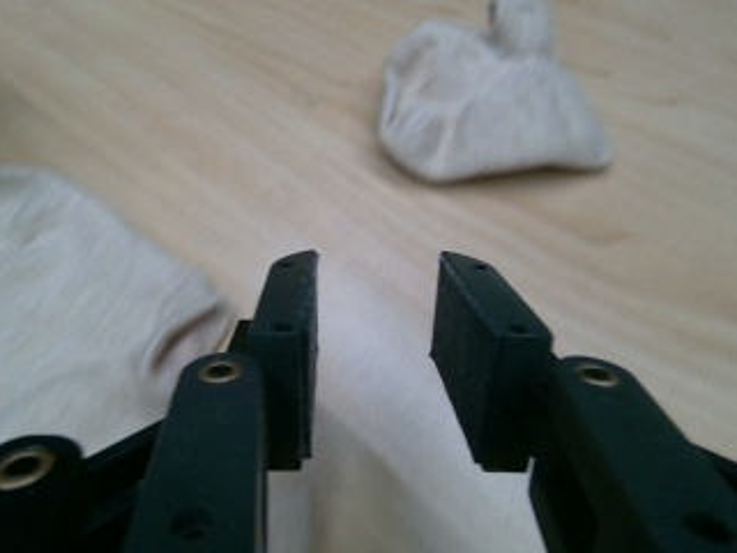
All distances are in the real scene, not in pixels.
(1) what is distance between pixel column 505, row 240 and pixel column 146, row 54
A rough figure will do.
Solution: Somewhere around 190 millimeters.
(2) what is distance between pixel column 689, row 342 and pixel column 219, row 176
A rough figure will do.
Solution: Somewhere around 168 millimeters.
(3) what is distance between pixel column 376, row 44 and pixel column 461, row 127
A rough figure will do.
Solution: Somewhere around 90 millimeters.
(4) Which is the more faraway one, pixel column 219, row 176 or pixel column 146, row 54?
Solution: My answer is pixel column 146, row 54.
(5) Find which of pixel column 692, row 512 and pixel column 505, row 240 lies farther from the camera.
Solution: Probably pixel column 505, row 240.
